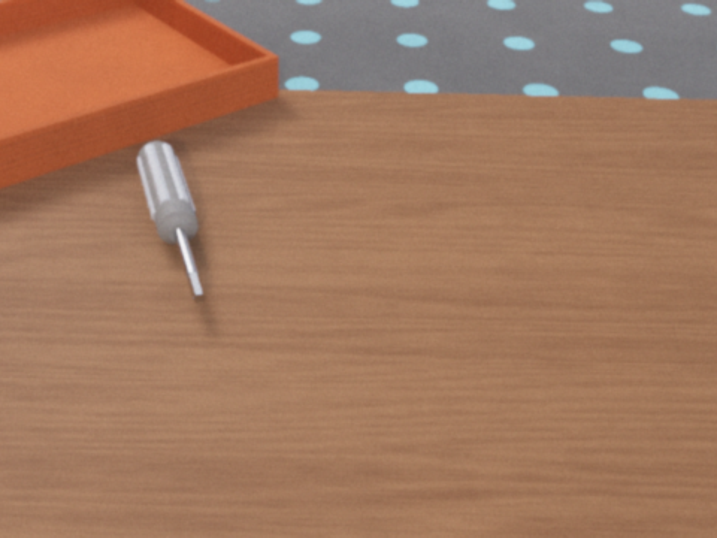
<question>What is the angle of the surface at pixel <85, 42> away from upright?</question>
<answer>about 90°</answer>
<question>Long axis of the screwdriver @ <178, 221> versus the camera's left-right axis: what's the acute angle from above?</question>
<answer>about 70°</answer>
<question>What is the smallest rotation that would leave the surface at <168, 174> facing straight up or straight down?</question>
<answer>about 9°</answer>
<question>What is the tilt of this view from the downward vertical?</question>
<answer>about 51°</answer>
